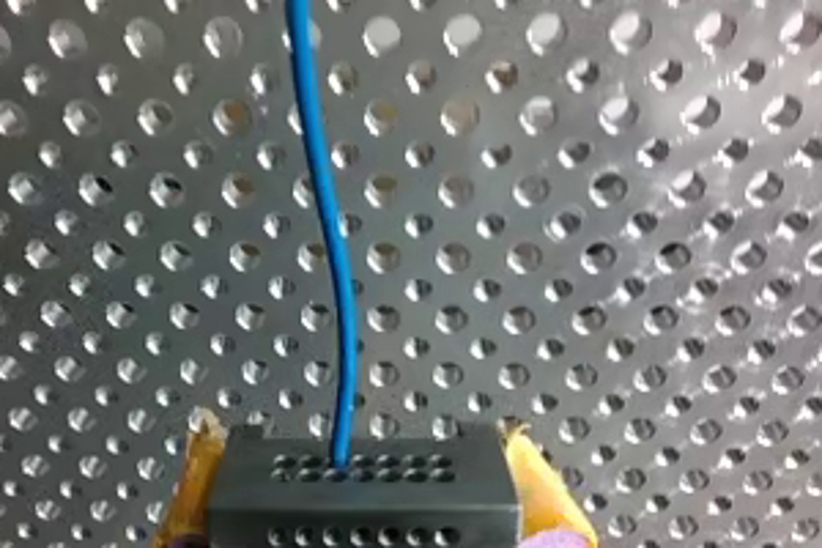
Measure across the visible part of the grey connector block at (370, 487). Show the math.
Physical span ≈ 4.3 cm
Edges: (215, 487), (513, 487)
Span in the image = 513 - 215 = 298 px
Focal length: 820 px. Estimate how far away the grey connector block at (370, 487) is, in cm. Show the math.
Distance = focal length * physical span / span in the image = 820 * 4.3 / 298 = 11.8 cm
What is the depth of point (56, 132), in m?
0.22
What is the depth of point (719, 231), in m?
0.23
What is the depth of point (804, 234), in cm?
22.5
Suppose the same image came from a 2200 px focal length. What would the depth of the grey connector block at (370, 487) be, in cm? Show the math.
Distance = focal length * physical span / span in the image = 2200 * 4.3 / 298 = 31.7 cm
